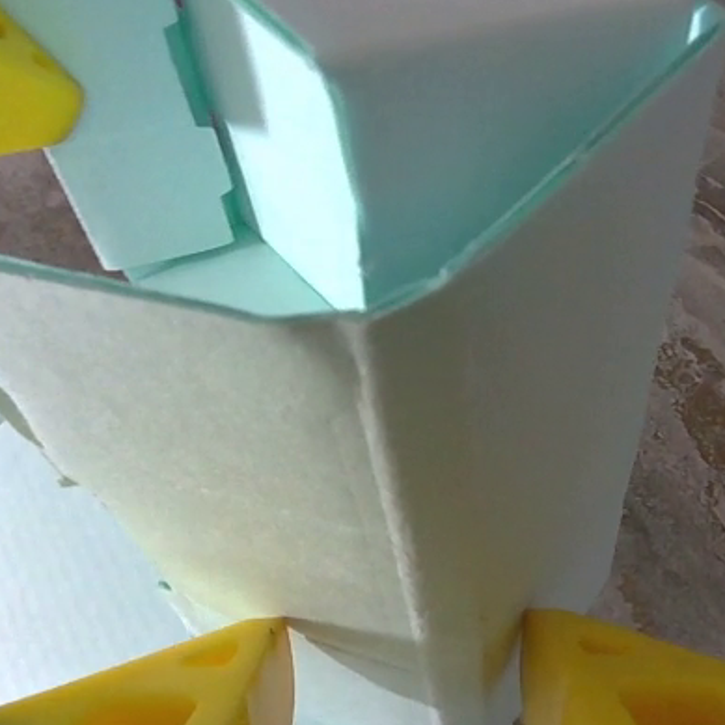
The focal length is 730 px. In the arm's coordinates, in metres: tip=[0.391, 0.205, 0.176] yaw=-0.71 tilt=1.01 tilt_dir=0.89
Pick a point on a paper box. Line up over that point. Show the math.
Paper box: at (394, 474)
Spot straight below the gripper: (407, 649)
Offset right in the picture ≈ 0.001 m
Offset up in the picture ≈ 0.006 m
Picture right, in the arm's axes = (cos(yaw), sin(yaw)) = (cos(-0.71), sin(-0.71)) = (0.758, -0.652)
Picture up, in the arm's axes = (-sin(yaw), cos(yaw)) = (0.652, 0.758)
Move = offset right × picture right + offset up × picture up = 0.001 × (0.758, -0.652) + 0.006 × (0.652, 0.758) = (0.005, 0.004) m
Target = tip + move = (0.391, 0.205) + (0.005, 0.004) = (0.396, 0.209) m
Distance to move = √(0.005² + 0.004²) = 0.006 m
Already lined up (within 0.02 m)? 0.006 < 0.02, so yes
